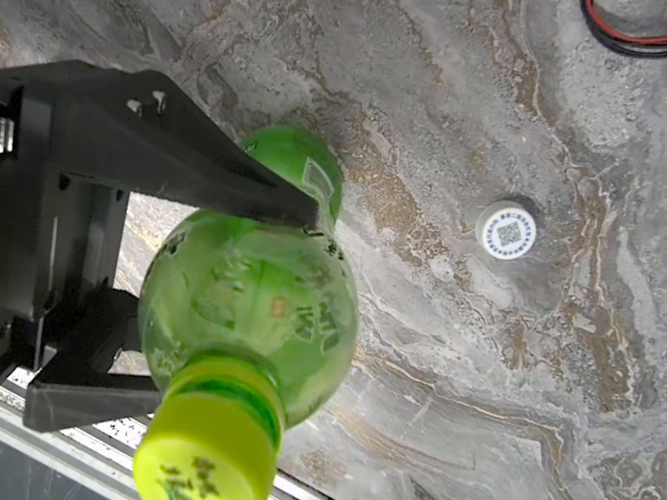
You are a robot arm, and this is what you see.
1. Please compute the straight-line distance between the whitish cap near column 507, row 231 and the yellow-green cap near column 202, row 472. Report lengths in millimetres. Use a full sentence.
The whitish cap near column 507, row 231 and the yellow-green cap near column 202, row 472 sit about 255 mm from each other.
2. From this photo, how wide is the whitish cap near column 507, row 231 in millimetres? Use a full sentence.
The estimated width of the whitish cap near column 507, row 231 is 33 mm.
3. Which one is less deep in the scene, the yellow-green cap near column 202, row 472 or the whitish cap near column 507, row 231? Use a full sentence.
Of the yellow-green cap near column 202, row 472 and the whitish cap near column 507, row 231, the camera is closer to the yellow-green cap.
